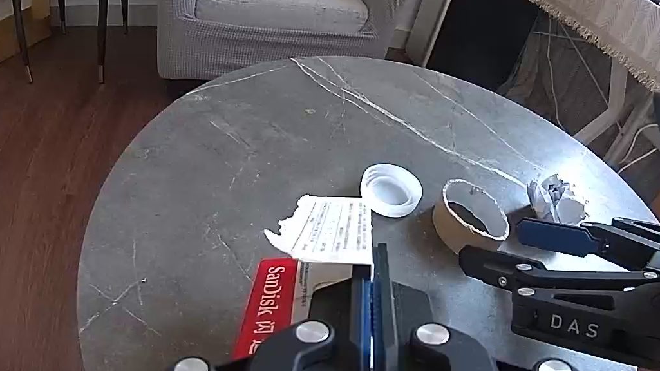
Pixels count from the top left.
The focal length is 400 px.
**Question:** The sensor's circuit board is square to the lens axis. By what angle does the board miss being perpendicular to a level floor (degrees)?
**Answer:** 43°

